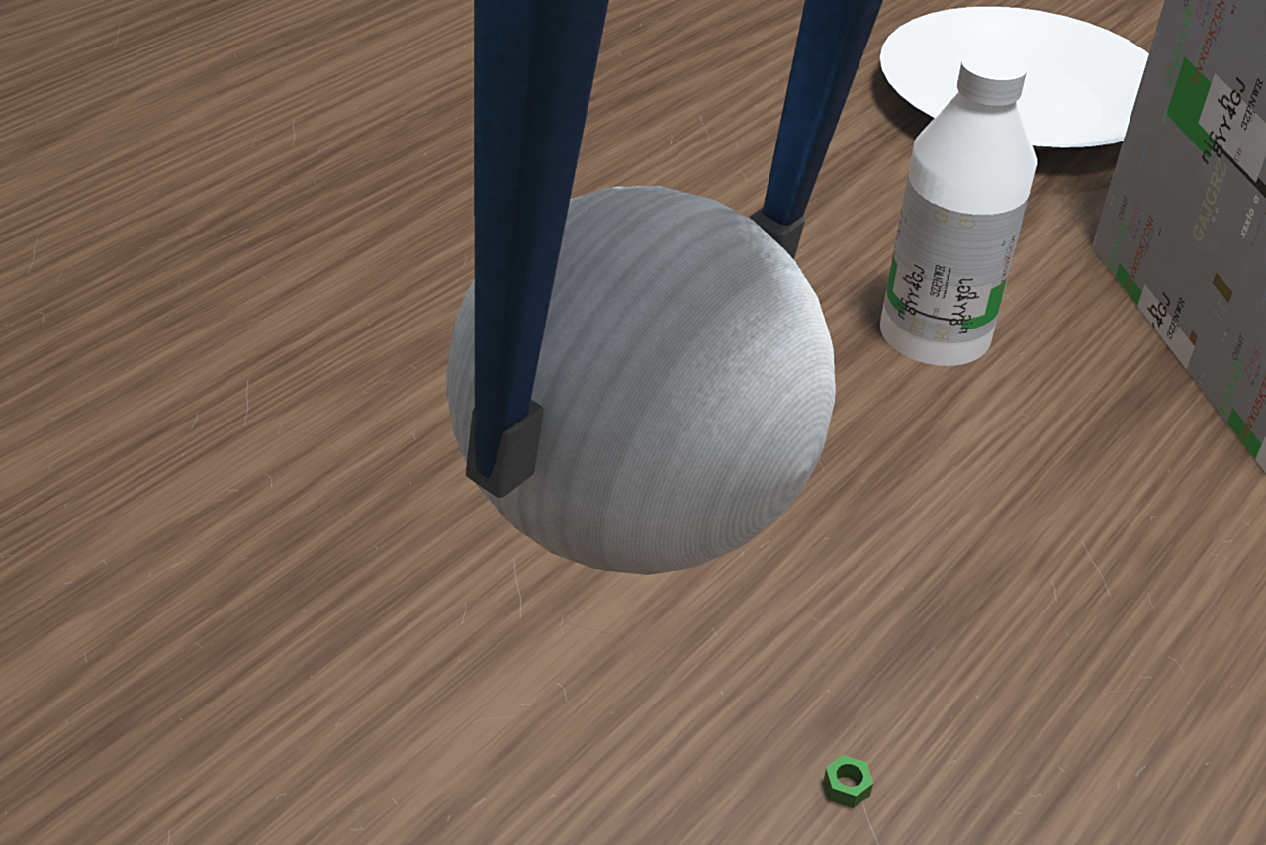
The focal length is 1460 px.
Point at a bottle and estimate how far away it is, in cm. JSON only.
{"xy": [960, 217], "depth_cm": 69.6}
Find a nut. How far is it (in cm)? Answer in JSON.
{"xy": [852, 772], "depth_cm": 55.9}
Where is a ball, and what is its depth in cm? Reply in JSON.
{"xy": [665, 385], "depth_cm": 22.1}
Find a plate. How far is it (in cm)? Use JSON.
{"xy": [1057, 54], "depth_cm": 100.1}
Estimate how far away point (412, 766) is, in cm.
55.8
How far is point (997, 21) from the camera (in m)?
1.01
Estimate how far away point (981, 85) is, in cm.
66.7
